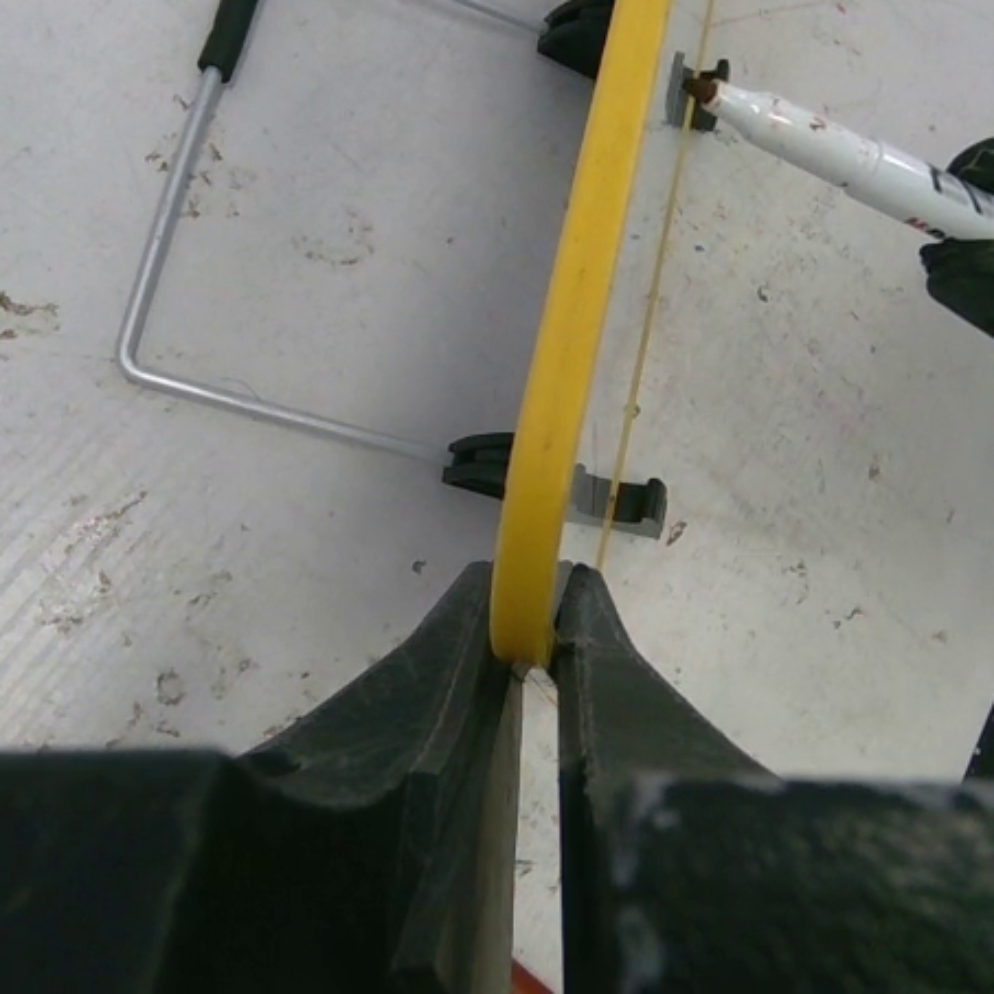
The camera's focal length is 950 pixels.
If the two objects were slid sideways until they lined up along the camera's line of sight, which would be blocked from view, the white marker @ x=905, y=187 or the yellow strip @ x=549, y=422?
the white marker
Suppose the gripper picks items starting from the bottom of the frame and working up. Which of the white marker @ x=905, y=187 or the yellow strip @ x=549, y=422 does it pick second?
the white marker
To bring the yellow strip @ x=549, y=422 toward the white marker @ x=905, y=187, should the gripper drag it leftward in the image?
no
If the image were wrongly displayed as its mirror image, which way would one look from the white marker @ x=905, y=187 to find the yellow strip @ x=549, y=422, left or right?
right
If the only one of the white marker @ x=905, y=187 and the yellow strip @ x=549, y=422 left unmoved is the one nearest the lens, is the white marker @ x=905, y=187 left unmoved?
no
